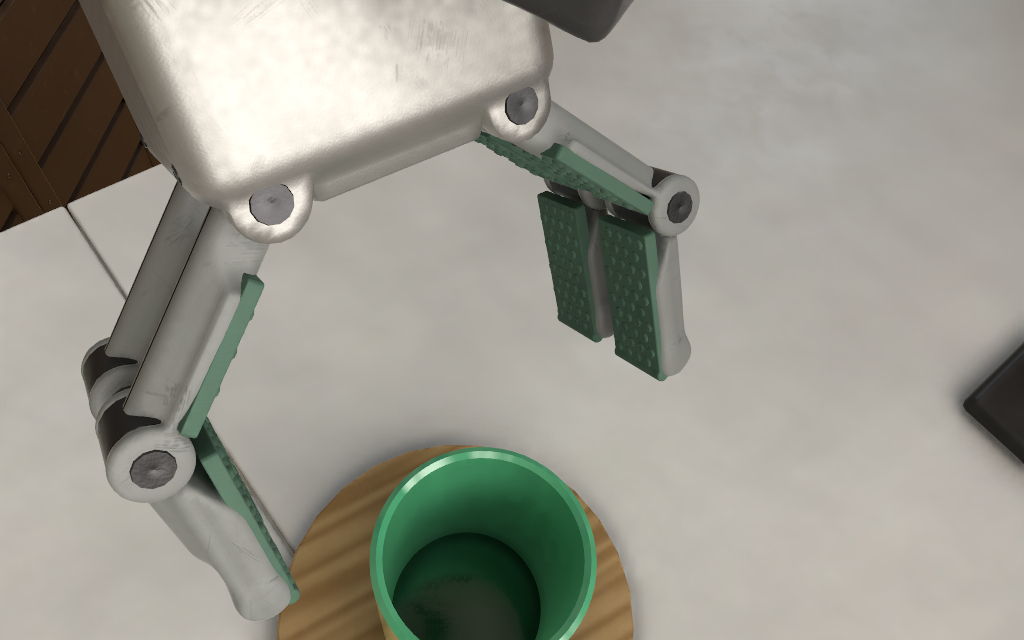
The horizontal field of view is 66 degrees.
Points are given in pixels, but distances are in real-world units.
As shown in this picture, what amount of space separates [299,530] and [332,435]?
0.05 meters

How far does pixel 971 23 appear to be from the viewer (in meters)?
0.61

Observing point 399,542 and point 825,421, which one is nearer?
point 399,542

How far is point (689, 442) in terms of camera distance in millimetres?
398

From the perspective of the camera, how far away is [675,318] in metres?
0.21

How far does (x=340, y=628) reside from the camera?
322 mm

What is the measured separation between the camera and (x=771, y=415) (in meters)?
0.41

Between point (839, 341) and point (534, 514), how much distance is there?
0.770ft

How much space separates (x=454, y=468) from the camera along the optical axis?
10.86 inches

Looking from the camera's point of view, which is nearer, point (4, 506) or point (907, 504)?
point (4, 506)

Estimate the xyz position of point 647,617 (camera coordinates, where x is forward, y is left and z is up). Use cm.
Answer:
(35.1, -6.1, -13.3)

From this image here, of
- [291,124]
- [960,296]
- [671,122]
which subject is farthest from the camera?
[671,122]

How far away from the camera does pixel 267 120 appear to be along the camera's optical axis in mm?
137

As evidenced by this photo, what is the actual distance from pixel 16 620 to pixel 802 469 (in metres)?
0.36

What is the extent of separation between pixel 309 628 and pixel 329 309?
161 millimetres

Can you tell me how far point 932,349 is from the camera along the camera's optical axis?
0.45 metres

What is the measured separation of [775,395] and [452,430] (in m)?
0.17

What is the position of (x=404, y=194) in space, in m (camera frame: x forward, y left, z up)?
(0.459, 0.063, 0.073)

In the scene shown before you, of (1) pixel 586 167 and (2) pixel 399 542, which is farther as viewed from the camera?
(2) pixel 399 542

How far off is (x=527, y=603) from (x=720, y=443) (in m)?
0.13

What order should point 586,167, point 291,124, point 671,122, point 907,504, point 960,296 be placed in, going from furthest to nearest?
point 671,122 → point 960,296 → point 907,504 → point 586,167 → point 291,124

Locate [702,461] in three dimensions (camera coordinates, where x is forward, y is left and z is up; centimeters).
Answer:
(39.3, -9.5, -7.1)

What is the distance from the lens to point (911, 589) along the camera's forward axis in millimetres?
372
